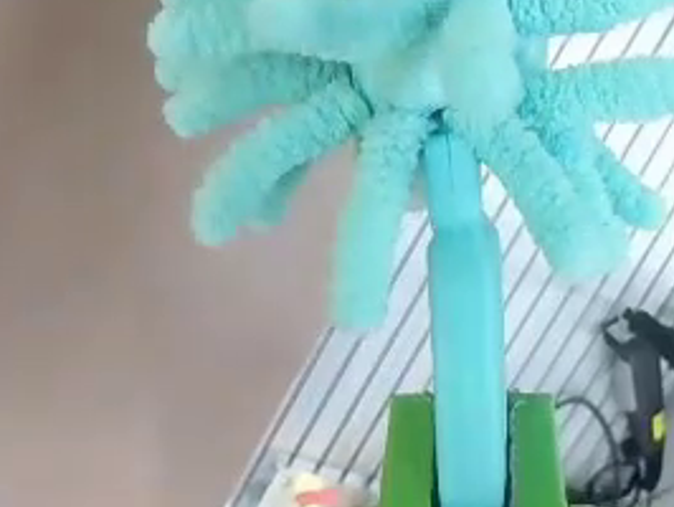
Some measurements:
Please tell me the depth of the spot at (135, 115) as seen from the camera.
About 559 mm.
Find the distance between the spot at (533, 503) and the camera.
About 124 mm.
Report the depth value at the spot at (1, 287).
About 577 mm.
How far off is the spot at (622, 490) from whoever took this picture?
About 1000 mm.
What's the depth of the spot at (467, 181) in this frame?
About 121 mm.
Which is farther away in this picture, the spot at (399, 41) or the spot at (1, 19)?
The spot at (1, 19).
